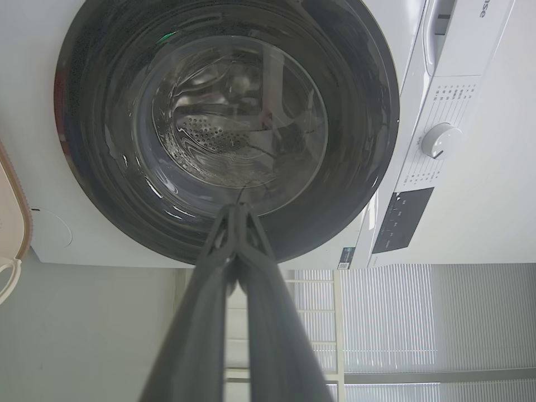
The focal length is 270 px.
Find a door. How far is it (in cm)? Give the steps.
Position in the image: (82, 129)
Edge pixels: (57, 132), (396, 132)
Size in pixels = 396 − 57 = 339 px
Physical size ≈ 48.6 cm
Distance from the camera = focal length × physical size / size in pixels = 270 × 48.6 / 339 = 38.7 cm
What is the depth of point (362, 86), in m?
0.362
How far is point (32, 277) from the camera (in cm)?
64.0
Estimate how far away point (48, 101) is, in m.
0.412
